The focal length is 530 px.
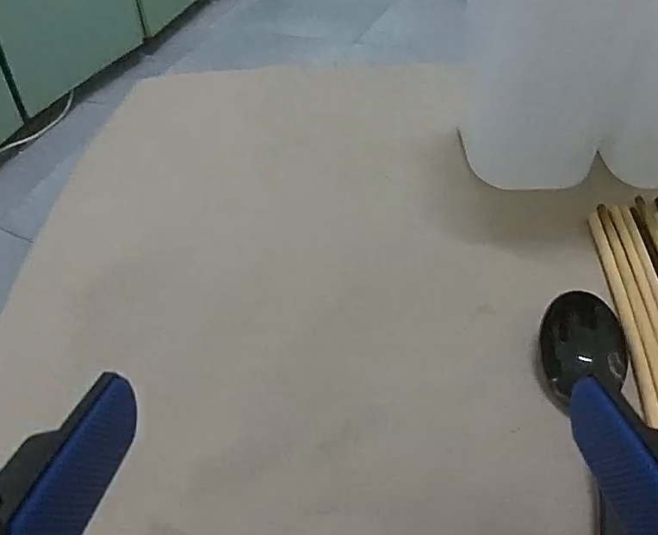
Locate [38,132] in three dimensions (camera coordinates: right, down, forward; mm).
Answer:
(-807, -358, 1271)

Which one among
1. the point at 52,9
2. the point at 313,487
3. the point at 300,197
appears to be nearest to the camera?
the point at 313,487

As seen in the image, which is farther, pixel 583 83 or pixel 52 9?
pixel 52 9

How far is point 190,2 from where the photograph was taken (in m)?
1.646

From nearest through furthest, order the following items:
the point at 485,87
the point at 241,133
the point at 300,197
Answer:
the point at 485,87 < the point at 300,197 < the point at 241,133

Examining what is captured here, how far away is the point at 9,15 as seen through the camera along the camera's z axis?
103.1 centimetres

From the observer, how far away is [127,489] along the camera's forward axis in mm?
162

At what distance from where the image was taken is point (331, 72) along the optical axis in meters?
0.330

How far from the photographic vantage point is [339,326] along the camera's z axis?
20.1cm

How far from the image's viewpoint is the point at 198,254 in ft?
0.761

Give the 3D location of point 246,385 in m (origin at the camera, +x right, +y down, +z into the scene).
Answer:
(-0.030, 0.043, 0.187)

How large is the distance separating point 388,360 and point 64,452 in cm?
12.8

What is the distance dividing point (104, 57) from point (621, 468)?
5.312ft

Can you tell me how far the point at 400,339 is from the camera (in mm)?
195

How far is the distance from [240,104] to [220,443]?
212 mm

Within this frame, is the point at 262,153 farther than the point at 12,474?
Yes

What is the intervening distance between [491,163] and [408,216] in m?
0.049

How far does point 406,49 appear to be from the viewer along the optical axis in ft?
4.649

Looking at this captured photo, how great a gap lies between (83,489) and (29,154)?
1.392 m

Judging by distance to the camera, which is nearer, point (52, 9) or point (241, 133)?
point (241, 133)

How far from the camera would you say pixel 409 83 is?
314 mm

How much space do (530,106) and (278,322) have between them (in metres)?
0.138

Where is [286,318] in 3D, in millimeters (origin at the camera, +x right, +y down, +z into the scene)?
(-17, 20, 205)
